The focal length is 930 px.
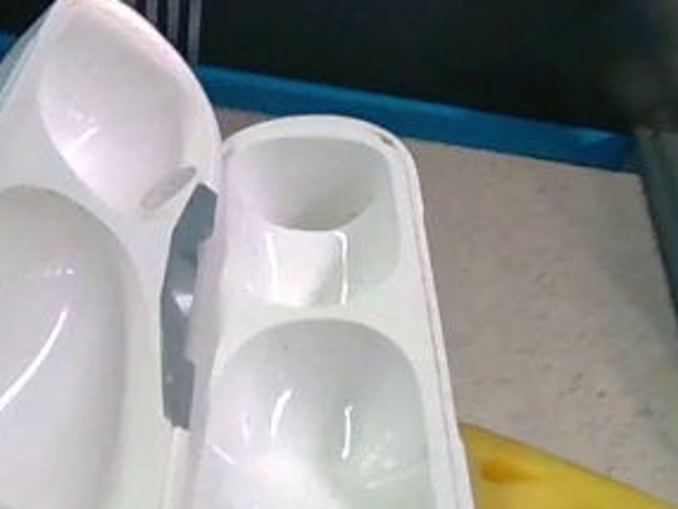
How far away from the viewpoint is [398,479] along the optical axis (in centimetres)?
6.6

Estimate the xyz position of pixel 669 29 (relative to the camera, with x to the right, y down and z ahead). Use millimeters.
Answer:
(250, -170, 692)

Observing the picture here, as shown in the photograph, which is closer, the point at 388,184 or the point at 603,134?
the point at 388,184

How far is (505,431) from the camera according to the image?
486 millimetres

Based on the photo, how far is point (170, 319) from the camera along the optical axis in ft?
0.23

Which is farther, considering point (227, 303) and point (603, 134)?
point (603, 134)

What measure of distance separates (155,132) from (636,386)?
0.48 metres

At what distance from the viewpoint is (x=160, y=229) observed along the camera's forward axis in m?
0.07

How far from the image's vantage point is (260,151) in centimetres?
9.1

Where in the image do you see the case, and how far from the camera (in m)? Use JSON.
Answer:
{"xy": [260, 403], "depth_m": 0.071}

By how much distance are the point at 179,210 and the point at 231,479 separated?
2.4cm

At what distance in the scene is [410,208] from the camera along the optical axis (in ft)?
0.28

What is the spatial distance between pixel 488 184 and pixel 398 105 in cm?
13.0

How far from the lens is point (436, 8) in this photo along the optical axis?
706mm

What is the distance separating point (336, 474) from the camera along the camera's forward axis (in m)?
0.07

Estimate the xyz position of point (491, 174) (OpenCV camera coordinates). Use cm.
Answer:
(10.9, -5.8, 66.8)

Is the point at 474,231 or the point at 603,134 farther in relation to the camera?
the point at 603,134

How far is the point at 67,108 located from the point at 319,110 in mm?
668
